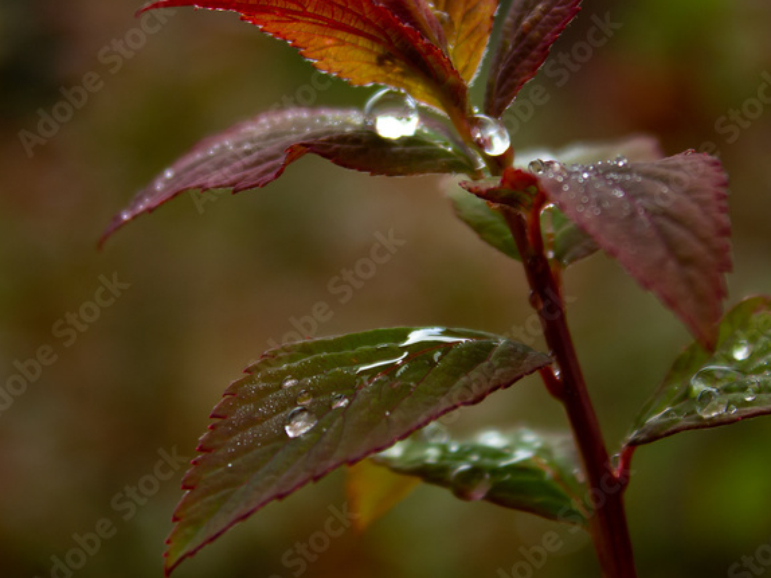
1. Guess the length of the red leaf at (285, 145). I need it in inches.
1.0 inches
